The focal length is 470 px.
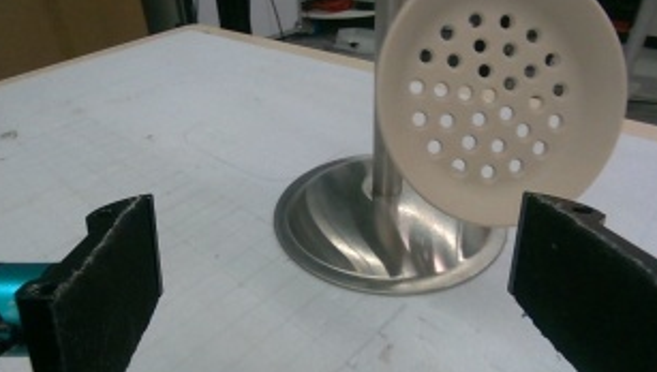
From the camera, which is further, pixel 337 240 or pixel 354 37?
pixel 354 37

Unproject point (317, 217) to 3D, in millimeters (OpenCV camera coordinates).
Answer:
(-8, 20, 300)

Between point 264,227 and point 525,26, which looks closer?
point 525,26

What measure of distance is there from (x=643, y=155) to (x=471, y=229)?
17.3 cm

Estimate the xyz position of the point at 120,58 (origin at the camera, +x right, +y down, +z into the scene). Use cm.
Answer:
(-29.2, -17.9, 63.5)

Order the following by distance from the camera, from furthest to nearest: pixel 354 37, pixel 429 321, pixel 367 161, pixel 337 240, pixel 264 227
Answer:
1. pixel 354 37
2. pixel 367 161
3. pixel 264 227
4. pixel 337 240
5. pixel 429 321

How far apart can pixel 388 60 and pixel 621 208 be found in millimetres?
205

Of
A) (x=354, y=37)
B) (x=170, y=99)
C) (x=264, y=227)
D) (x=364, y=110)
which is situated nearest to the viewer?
(x=264, y=227)

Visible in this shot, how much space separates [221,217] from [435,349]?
0.537 ft

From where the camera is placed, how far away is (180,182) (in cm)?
35.2

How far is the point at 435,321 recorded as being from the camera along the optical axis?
0.235 meters

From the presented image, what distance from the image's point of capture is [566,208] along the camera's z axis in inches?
3.59

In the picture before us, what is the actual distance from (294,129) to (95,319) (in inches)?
14.17

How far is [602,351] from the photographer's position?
0.078 meters

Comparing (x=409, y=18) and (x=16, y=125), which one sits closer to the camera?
(x=409, y=18)

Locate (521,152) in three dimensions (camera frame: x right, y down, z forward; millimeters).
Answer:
(85, -14, 214)

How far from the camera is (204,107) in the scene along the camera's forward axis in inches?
18.59

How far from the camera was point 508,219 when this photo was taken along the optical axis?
0.205 meters

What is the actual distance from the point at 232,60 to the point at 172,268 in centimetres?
38.7

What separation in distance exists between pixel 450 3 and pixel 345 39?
2.667m

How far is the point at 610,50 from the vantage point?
0.198 m

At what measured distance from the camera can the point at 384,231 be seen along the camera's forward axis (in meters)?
0.280

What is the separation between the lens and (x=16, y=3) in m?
1.659
